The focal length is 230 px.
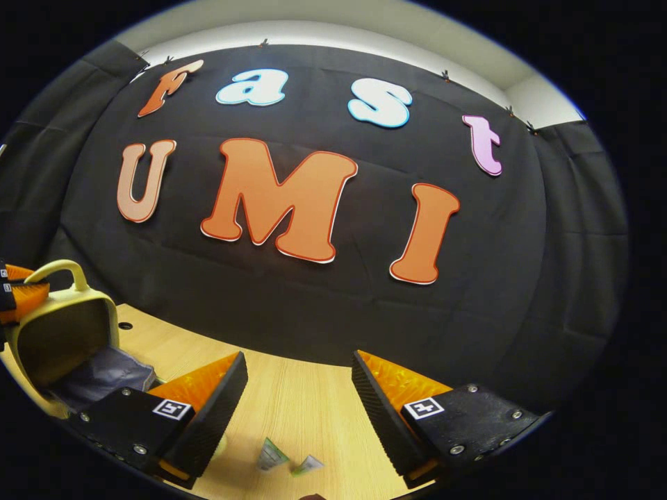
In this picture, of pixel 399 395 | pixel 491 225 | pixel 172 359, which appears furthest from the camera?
pixel 491 225

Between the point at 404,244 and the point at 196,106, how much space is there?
2.767 feet

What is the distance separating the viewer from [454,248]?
62.8 centimetres

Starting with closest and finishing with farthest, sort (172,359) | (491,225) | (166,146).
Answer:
(172,359)
(166,146)
(491,225)

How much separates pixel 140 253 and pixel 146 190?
9.97 inches

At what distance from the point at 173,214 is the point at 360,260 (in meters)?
0.578

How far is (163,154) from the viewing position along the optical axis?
0.513 metres

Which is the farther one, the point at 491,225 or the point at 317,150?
the point at 491,225

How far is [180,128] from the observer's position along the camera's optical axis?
1.676 ft

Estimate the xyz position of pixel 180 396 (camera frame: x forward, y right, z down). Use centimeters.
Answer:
(6.6, -6.9, 8.1)

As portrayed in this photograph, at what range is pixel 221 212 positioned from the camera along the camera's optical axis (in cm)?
55.4

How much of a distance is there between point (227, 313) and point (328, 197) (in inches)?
19.31

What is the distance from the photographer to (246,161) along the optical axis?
537mm

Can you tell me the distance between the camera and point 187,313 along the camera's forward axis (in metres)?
0.610

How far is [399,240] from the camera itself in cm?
60.9

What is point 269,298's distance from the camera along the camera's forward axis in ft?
1.995

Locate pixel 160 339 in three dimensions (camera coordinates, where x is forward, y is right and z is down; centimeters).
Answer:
(50.3, -53.9, 32.8)

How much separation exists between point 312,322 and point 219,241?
0.378 meters

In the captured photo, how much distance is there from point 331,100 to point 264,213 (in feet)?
1.473

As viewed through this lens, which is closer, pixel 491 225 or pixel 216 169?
pixel 216 169

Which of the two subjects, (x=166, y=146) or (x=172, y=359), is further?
(x=166, y=146)

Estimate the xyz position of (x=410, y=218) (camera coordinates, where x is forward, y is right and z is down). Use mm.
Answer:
(602, 217, -100)

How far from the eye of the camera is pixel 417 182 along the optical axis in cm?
58.9
